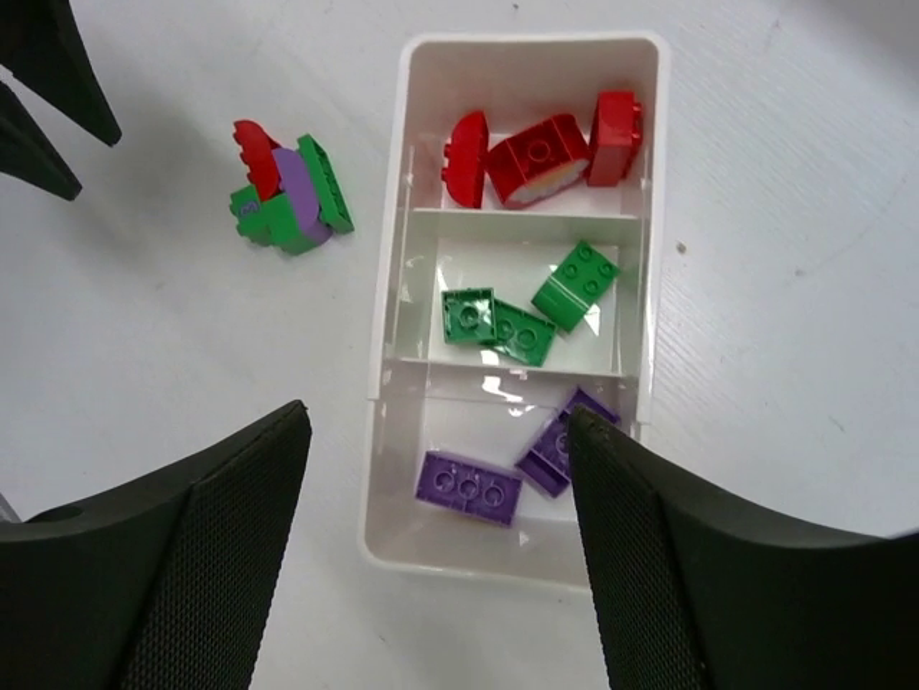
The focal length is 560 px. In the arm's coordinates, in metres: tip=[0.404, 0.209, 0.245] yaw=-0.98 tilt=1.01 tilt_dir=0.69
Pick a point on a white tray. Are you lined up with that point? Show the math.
White tray: pixel (467, 401)
Going straight down, the gripper lands at: (501, 417)
Gap right in the image ≈ -0.023 m
Gap up in the image ≈ 0.011 m
Image right, in the arm's axes = (cos(yaw), sin(yaw)) = (cos(-0.98), sin(-0.98)) = (0.557, -0.830)
Image up, in the arm's axes = (-sin(yaw), cos(yaw)) = (0.830, 0.557)
Move = gap right × image right + gap up × image up = -0.023 × (0.557, -0.830) + 0.011 × (0.830, 0.557) = (-0.004, 0.025) m
Target = tip + move = (0.404, 0.209) + (-0.004, 0.025) = (0.400, 0.234) m
Distance to move = √((-0.004)² + 0.025²) = 0.025 m
Lined up (within 0.02 m)? 0.025 ≥ 0.02, so no
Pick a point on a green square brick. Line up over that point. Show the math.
Green square brick: pixel (576, 286)
Going straight down, the gripper lands at: (501, 417)
Gap right in the image ≈ 0.048 m
Gap up in the image ≈ 0.079 m
Image right, in the arm's axes = (cos(yaw), sin(yaw)) = (cos(-0.98), sin(-0.98)) = (0.557, -0.830)
Image up, in the arm's axes = (-sin(yaw), cos(yaw)) = (0.830, 0.557)
Move = gap right × image right + gap up × image up = 0.048 × (0.557, -0.830) + 0.079 × (0.830, 0.557) = (0.092, 0.004) m
Target = tip + move = (0.404, 0.209) + (0.092, 0.004) = (0.496, 0.213) m
Distance to move = √(0.092² + 0.004²) = 0.092 m
Lined up before moving (within 0.02 m)? 0.092 ≥ 0.02, so no
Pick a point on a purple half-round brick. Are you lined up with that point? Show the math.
Purple half-round brick: pixel (297, 187)
Going straight down, the gripper lands at: (501, 417)
Gap right in the image ≈ -0.135 m
Gap up in the image ≈ 0.152 m
Image right, in the arm's axes = (cos(yaw), sin(yaw)) = (cos(-0.98), sin(-0.98)) = (0.557, -0.830)
Image up, in the arm's axes = (-sin(yaw), cos(yaw)) = (0.830, 0.557)
Move = gap right × image right + gap up × image up = -0.135 × (0.557, -0.830) + 0.152 × (0.830, 0.557) = (0.051, 0.197) m
Target = tip + move = (0.404, 0.209) + (0.051, 0.197) = (0.455, 0.406) m
Distance to move = √(0.051² + 0.197²) = 0.203 m
Lined up (within 0.02 m)? 0.203 ≥ 0.02, so no
